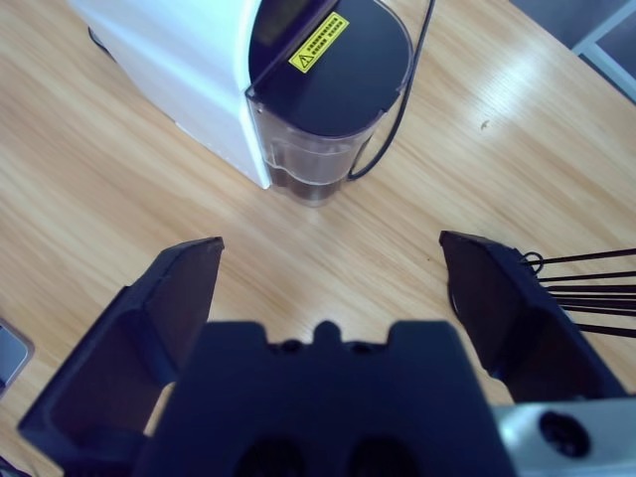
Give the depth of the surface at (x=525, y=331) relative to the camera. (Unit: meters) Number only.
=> 0.08
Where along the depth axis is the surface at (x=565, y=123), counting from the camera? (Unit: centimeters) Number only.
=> 38
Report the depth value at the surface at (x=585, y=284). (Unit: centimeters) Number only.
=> 36
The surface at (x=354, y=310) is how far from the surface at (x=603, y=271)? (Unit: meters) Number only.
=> 0.33
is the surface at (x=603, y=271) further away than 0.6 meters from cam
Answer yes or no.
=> No
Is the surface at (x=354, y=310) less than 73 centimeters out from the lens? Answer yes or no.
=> Yes
